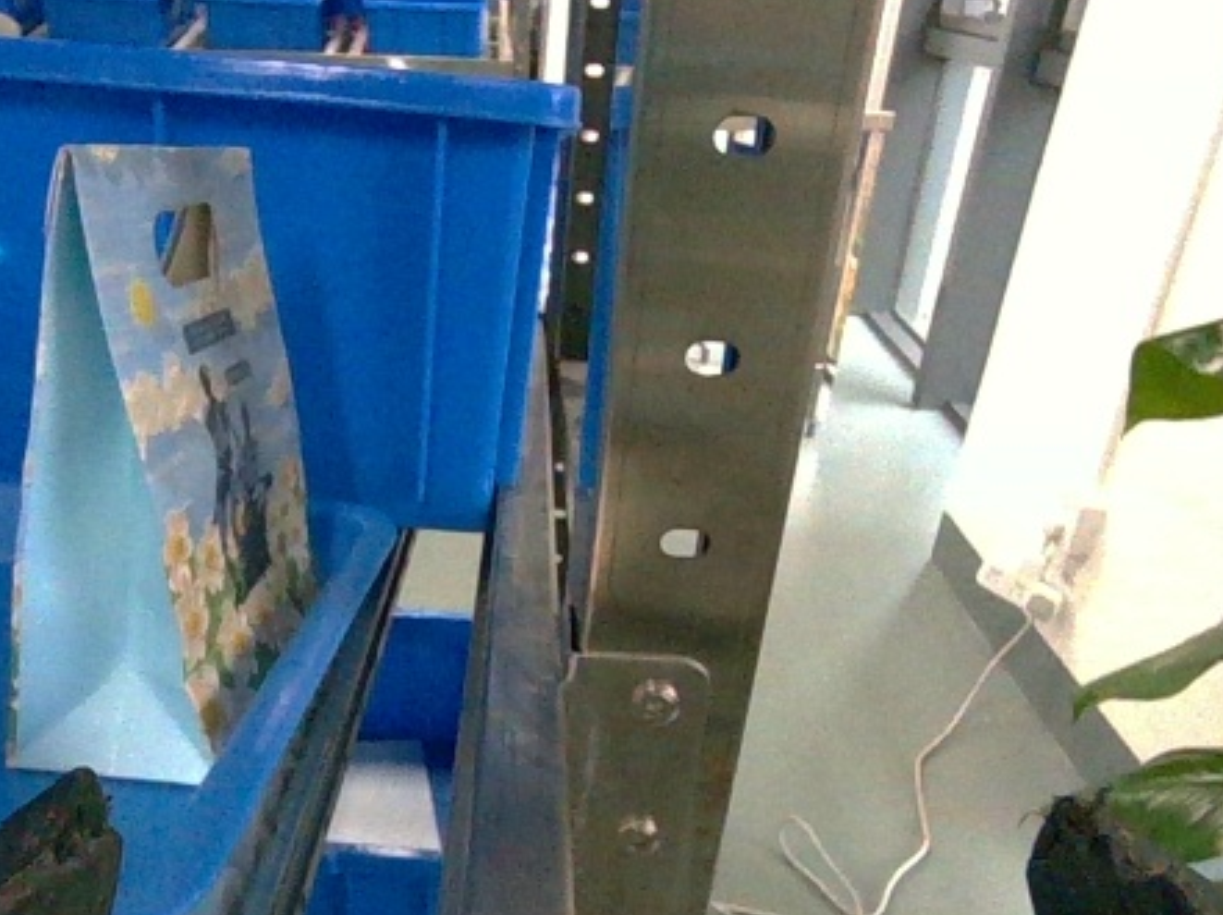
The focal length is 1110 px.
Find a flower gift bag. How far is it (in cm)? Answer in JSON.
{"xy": [162, 591], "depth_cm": 26.4}
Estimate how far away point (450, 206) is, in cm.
39.5
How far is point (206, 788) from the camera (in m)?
0.241
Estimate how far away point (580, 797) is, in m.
0.318
